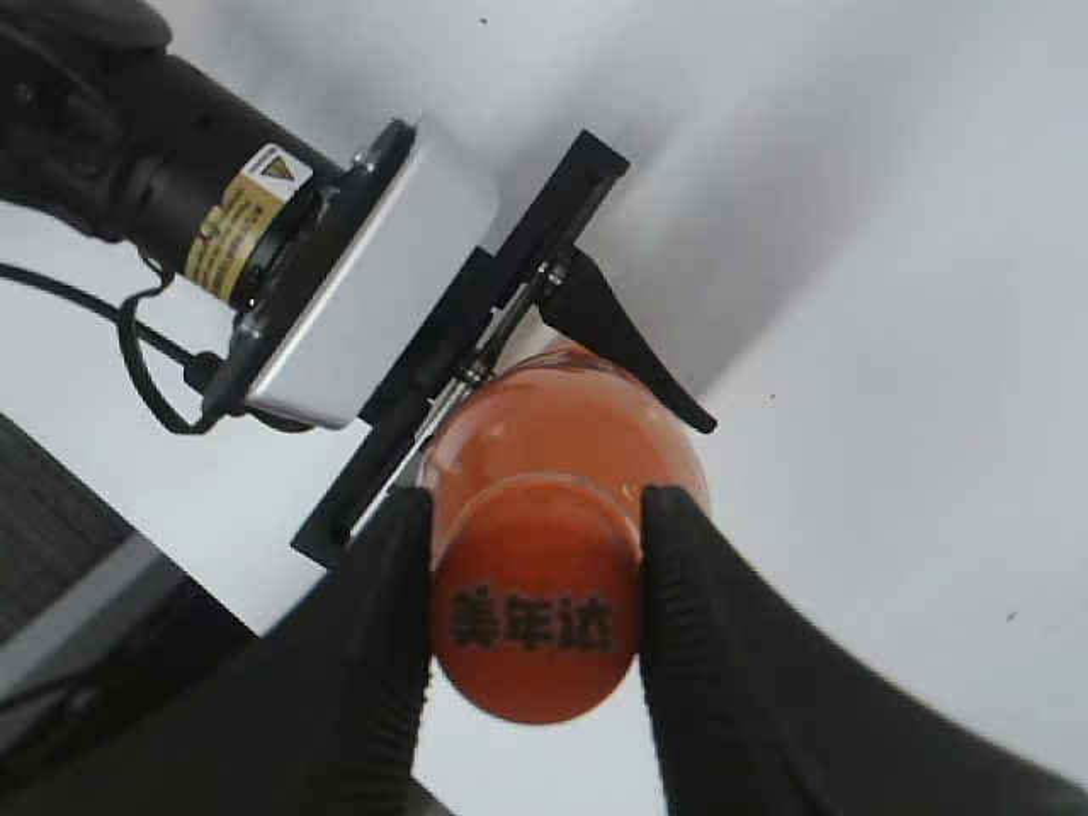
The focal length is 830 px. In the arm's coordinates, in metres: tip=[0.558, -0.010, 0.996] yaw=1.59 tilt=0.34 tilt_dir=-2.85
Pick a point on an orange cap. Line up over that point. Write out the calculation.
Orange cap: pixel (536, 614)
Where the gripper would land: (539, 553)
Offset right in the picture ≈ 0.000 m
Offset up in the picture ≈ -0.005 m
Picture right, in the arm's axes = (cos(yaw), sin(yaw)) = (cos(1.59), sin(1.59)) = (-0.019, 1.000)
Picture up, in the arm's axes = (-sin(yaw), cos(yaw)) = (-1.000, -0.019)
Move = offset right · picture right + offset up · picture up = 0.000 · (-0.019, 1.000) + (-0.005) · (-1.000, -0.019) = (0.005, 0.000) m
New position = tip + move = (0.558, -0.010) + (0.005, 0.000) = (0.563, -0.010) m
Length of the move = √(0.005² + 0.000²) = 0.005 m
Lined up to begin with (within 0.02 m)? 0.005 < 0.02, so yes
